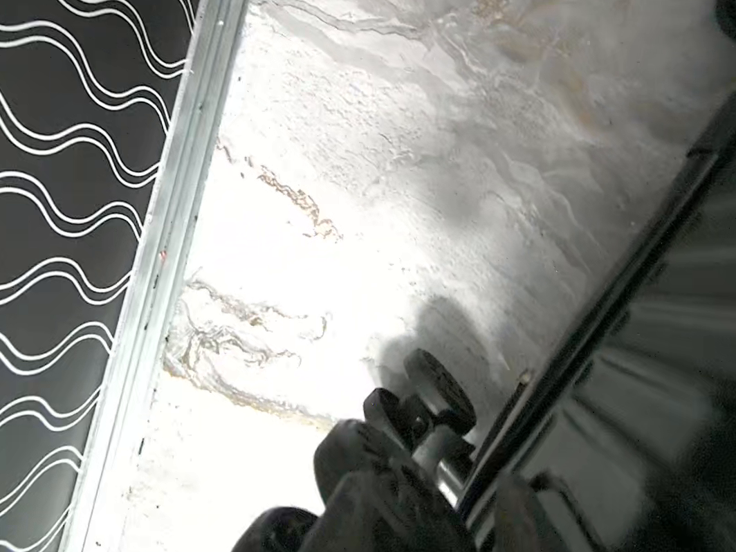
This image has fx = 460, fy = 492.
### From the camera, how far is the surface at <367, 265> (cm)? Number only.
31

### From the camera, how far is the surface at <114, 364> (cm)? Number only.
37

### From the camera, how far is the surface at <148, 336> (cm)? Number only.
35

